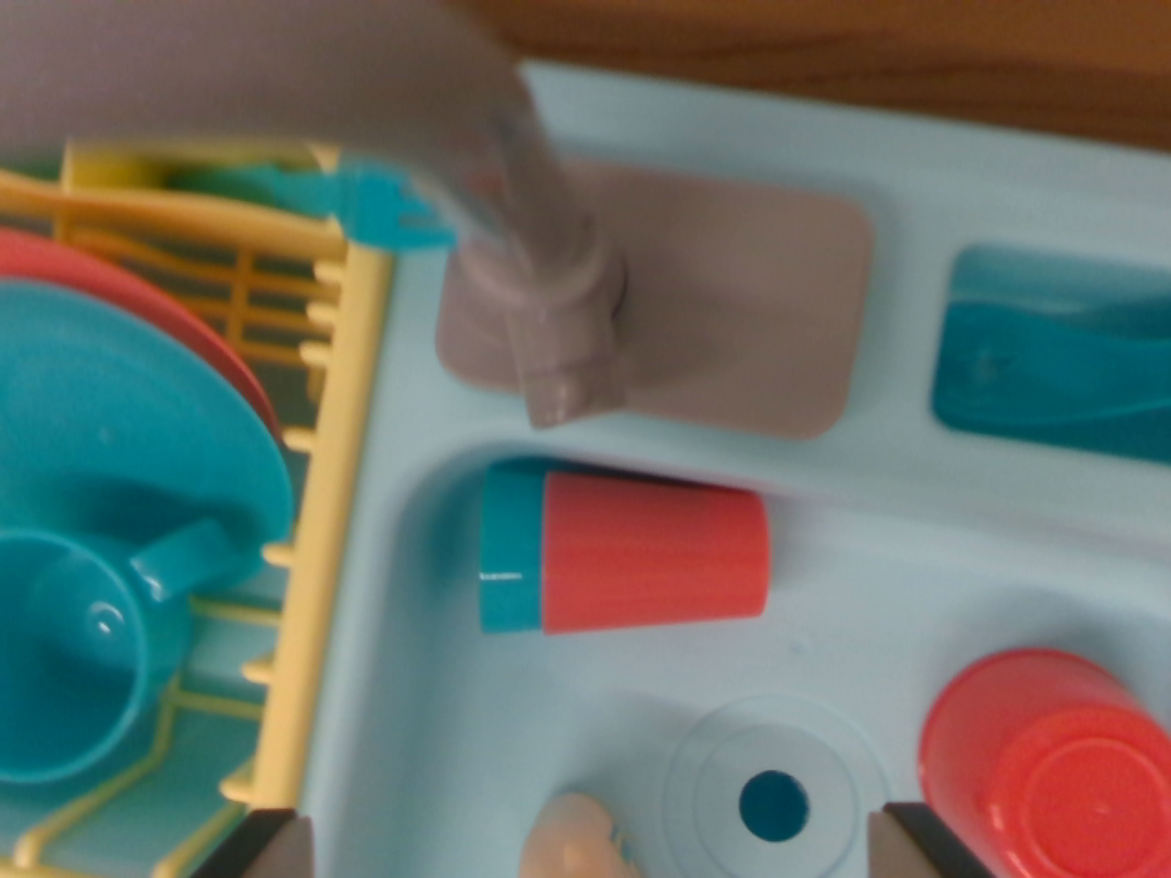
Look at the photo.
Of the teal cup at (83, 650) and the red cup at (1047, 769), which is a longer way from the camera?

the teal cup

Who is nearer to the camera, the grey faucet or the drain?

the grey faucet

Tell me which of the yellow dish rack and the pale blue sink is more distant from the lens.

the pale blue sink

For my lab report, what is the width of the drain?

roughly 0.017 m

